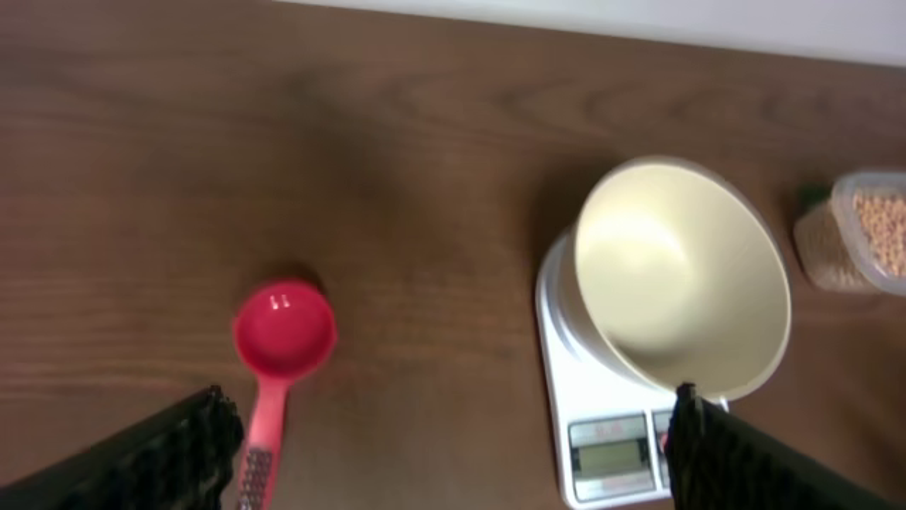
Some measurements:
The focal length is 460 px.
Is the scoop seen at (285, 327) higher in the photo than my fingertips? Yes.
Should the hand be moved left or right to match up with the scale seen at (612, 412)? The scale seen at (612, 412)? right.
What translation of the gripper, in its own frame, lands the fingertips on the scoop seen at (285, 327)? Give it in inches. The gripper should go 4.9 in left, 4.7 in down and 8.0 in forward.
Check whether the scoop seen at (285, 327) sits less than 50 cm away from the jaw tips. Yes
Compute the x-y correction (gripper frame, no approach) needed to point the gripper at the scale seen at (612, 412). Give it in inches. The alignment correction needed for the scale seen at (612, 412) in the end effector's frame is 4.7 in right and 7.5 in down.
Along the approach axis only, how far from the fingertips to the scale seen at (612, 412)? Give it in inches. 7.6 in forward.
